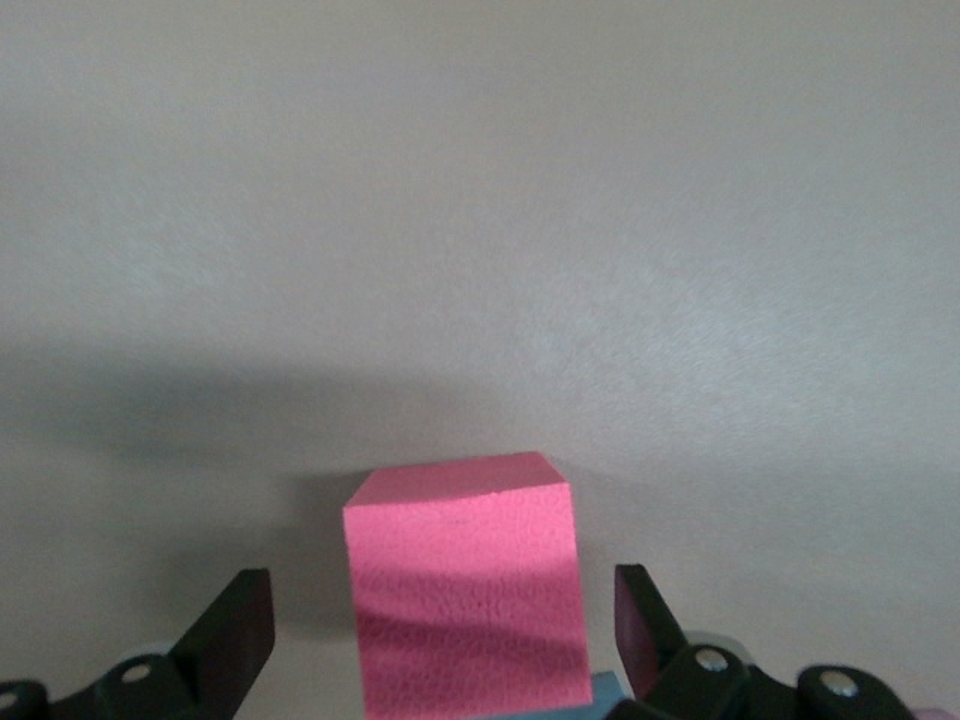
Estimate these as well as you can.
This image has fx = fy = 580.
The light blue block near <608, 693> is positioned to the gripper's right.
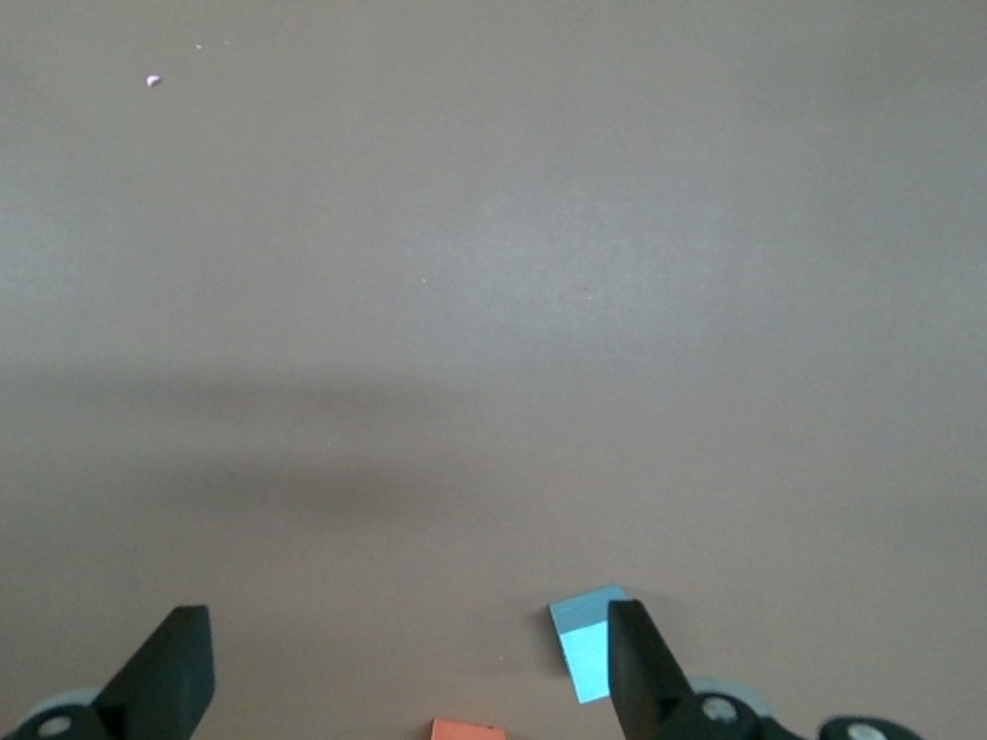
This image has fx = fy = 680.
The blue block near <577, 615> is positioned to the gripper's right.
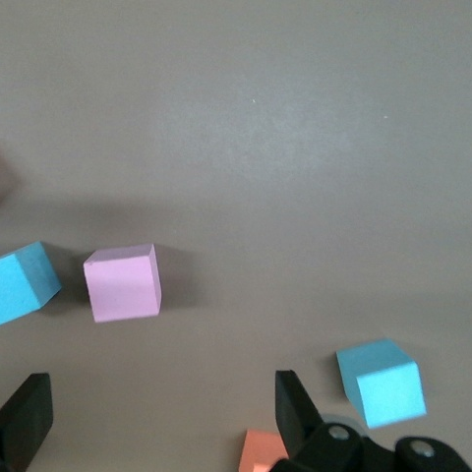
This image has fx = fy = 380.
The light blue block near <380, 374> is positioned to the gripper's right.
